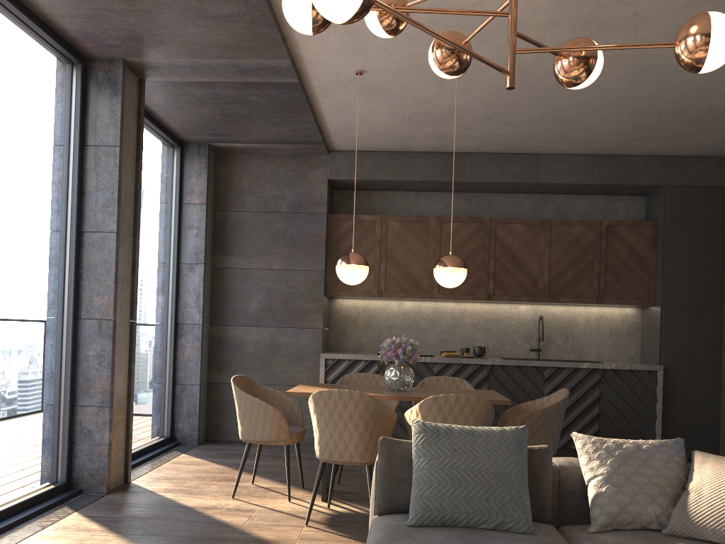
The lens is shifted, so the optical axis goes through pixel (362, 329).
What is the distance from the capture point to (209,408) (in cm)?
653

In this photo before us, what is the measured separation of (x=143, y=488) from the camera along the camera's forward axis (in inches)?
177

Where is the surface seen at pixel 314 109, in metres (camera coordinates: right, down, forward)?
(-0.41, -1.87, 5.31)

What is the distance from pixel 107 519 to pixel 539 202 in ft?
17.3

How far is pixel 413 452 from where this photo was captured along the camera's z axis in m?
2.77

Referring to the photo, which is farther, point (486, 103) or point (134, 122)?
point (486, 103)

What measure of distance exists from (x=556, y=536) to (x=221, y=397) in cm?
456

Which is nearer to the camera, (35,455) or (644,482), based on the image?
(644,482)

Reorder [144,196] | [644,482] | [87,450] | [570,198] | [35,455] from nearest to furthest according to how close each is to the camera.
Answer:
1. [644,482]
2. [35,455]
3. [87,450]
4. [144,196]
5. [570,198]

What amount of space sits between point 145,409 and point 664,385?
5.00 meters

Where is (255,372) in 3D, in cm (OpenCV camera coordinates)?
(-111, 45, 651)

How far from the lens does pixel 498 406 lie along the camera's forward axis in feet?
20.6

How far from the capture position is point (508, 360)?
6234 millimetres

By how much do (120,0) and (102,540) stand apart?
9.88 ft

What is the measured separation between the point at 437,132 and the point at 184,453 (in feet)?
12.4

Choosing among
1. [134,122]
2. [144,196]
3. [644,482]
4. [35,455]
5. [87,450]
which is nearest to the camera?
[644,482]

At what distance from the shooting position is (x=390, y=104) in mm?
5138

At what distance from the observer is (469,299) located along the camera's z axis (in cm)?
651

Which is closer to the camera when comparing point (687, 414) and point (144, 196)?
point (144, 196)

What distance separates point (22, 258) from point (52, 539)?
1638mm

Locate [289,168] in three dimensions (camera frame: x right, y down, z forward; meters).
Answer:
(-0.76, -1.68, 6.51)

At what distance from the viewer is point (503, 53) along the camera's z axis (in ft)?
13.6

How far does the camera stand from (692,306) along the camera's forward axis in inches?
245
